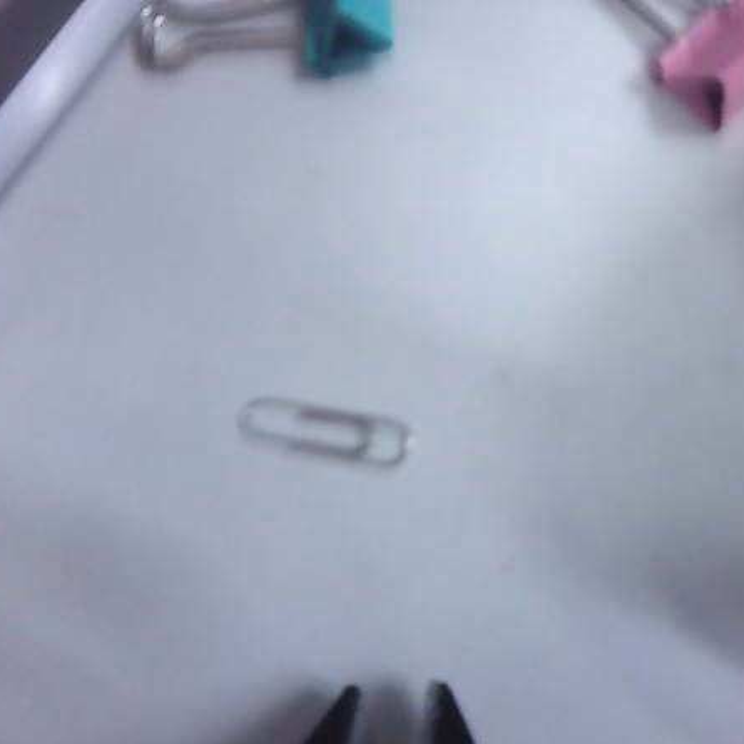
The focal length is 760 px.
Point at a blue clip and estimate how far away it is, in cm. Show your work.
Position in the image: (348, 32)
Endpoints: (306, 38), (392, 38)
Size in pixels = 392 - 306 = 86 px
Real size ~ 1.6 cm
Depth = focal length * real size / size in pixels = 760 * 1.6 / 86 = 14.1 cm
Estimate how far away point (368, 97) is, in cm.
13.8
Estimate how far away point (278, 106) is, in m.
0.139
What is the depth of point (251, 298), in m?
0.130
